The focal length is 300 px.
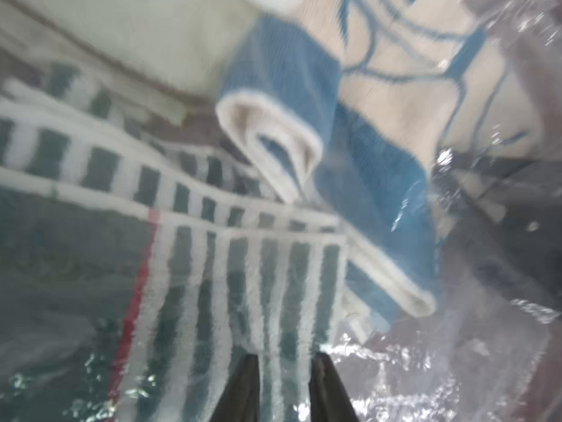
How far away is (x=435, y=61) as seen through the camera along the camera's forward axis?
19.7 centimetres

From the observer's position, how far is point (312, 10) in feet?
0.472

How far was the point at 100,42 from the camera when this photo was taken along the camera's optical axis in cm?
13.2

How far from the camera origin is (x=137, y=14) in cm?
13.5

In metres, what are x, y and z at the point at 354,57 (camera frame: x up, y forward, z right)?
(0.085, 0.173, 0.043)

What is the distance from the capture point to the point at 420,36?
0.193 m

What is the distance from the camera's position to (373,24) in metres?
0.177

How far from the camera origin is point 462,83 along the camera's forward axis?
20.7 cm

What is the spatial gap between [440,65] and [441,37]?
0.019 m

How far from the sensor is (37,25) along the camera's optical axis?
12.8 cm

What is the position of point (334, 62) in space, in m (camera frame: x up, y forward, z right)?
(0.071, 0.150, 0.027)

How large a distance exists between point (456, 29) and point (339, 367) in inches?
9.01
